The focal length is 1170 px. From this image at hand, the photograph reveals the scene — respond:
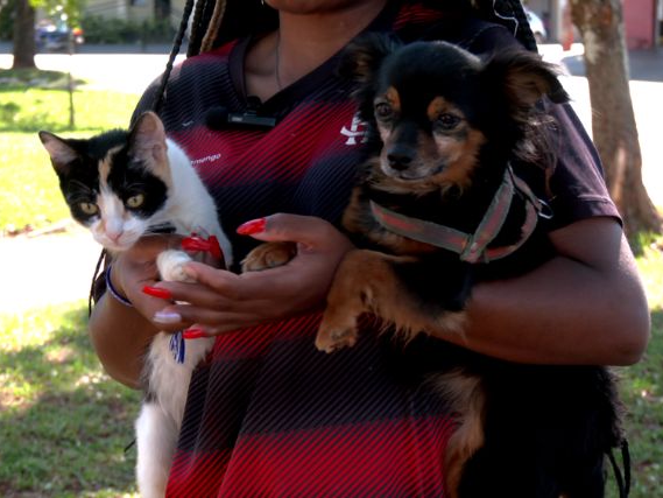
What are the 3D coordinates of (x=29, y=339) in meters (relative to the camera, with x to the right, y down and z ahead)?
(-2.04, 0.62, 7.90)

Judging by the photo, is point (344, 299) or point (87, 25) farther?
point (87, 25)

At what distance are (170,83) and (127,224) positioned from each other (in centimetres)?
45

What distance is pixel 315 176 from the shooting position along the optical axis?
8.16ft

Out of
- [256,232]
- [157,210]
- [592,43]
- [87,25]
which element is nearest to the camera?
[256,232]

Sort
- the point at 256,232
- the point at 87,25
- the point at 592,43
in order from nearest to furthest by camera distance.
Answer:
the point at 256,232
the point at 592,43
the point at 87,25

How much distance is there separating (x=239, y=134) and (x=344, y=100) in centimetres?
25

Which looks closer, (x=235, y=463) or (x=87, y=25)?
(x=235, y=463)

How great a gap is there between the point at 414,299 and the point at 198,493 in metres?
0.60

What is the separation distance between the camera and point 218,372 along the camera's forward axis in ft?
7.99

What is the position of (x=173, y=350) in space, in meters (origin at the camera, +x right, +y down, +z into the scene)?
(-0.36, 0.23, 2.67)

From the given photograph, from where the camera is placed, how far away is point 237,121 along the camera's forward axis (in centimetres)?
262

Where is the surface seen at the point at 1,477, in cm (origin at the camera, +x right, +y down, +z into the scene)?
(-162, 113, 574)

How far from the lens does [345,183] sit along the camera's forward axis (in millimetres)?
2489

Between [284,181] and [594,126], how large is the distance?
8046 mm

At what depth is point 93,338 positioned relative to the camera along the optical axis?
2.88 metres

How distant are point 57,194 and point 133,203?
10007 mm

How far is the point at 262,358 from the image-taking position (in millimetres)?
2398

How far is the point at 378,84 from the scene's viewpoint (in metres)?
2.48

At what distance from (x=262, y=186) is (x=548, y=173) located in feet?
2.06

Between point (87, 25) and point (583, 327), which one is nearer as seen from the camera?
point (583, 327)

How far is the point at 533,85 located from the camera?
2.36 meters

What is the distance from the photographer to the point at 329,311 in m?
2.30
